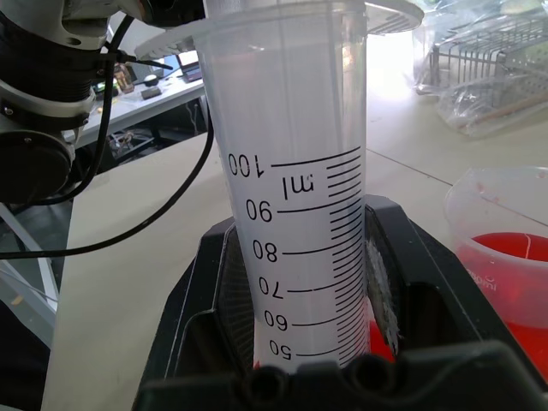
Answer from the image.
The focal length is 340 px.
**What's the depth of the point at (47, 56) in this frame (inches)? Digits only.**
7.7

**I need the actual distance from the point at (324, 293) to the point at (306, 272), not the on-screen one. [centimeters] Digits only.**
0.8

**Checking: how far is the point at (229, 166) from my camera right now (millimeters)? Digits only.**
73

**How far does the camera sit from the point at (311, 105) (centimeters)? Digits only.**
6.3

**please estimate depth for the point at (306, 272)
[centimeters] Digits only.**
7.5

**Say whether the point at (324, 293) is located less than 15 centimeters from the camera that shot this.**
Yes.

